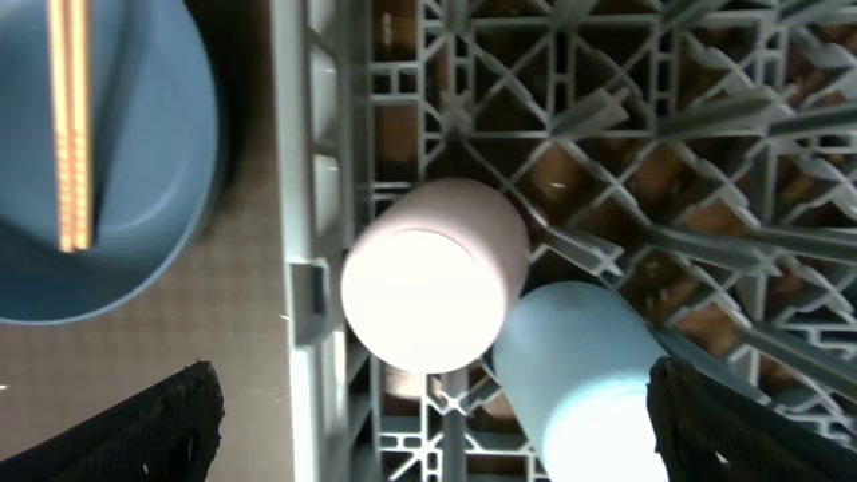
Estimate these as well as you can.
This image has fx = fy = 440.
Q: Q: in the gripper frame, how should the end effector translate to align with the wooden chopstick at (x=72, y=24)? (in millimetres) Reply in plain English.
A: The planar move that aligns the end effector with the wooden chopstick at (x=72, y=24) is 166 mm left and 79 mm up.
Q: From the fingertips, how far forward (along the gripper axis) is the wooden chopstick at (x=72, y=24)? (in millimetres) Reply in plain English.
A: Moving straight along its axis, the tool tip reaches the level of the wooden chopstick at (x=72, y=24) after 152 mm.
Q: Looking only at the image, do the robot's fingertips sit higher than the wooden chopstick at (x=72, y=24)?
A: No.
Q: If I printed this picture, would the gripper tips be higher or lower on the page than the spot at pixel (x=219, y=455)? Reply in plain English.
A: In the picture, the gripper tips appear higher than the spot at pixel (x=219, y=455).
